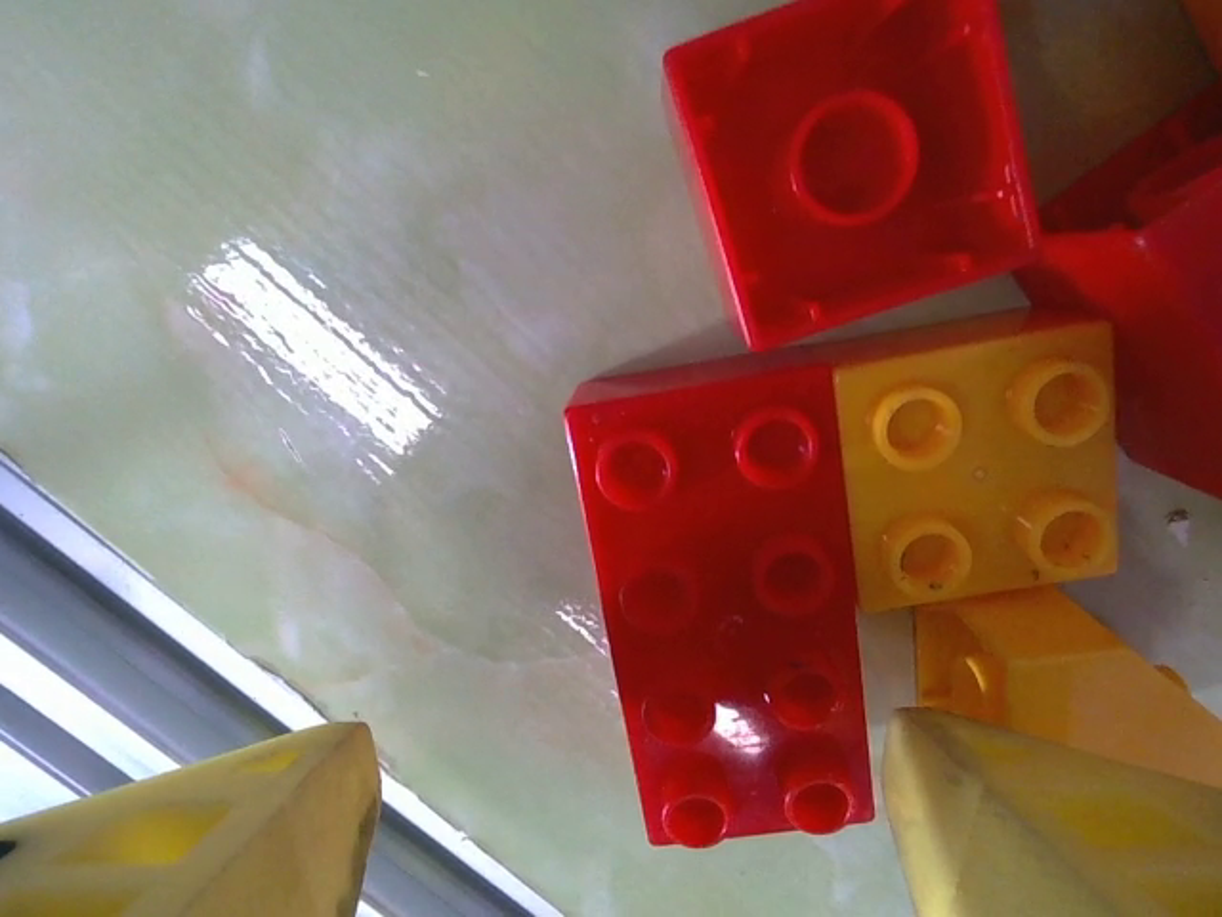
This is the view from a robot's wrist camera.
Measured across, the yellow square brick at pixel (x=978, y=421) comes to 0.03 meters.
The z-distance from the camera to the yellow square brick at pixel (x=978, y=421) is 0.09 meters.
